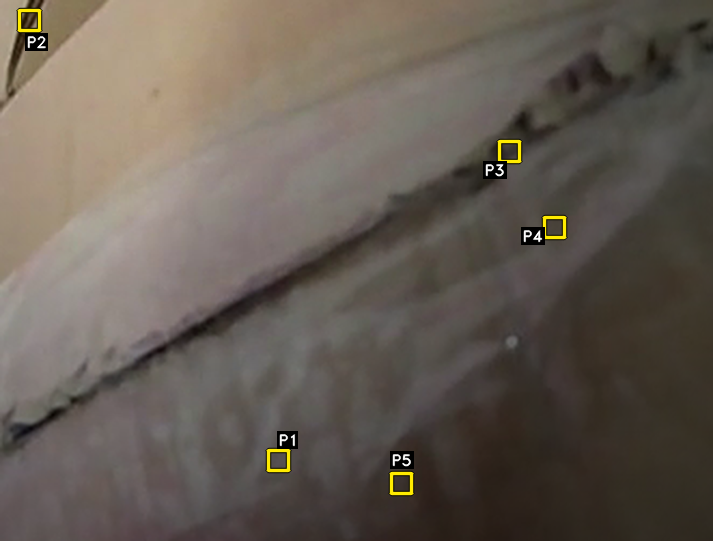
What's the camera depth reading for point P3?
Around 8.7cm.
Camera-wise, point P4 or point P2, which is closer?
Should be point P4.
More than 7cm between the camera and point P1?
Yes
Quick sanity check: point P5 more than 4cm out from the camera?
Yes
